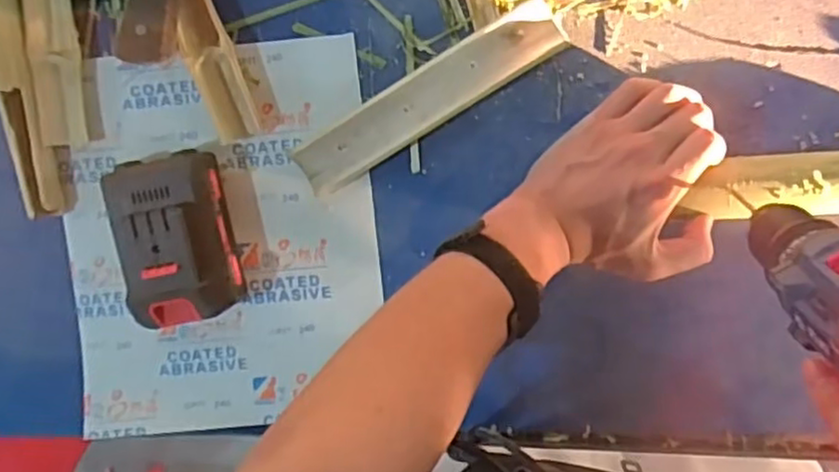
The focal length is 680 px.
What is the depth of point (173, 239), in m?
0.449
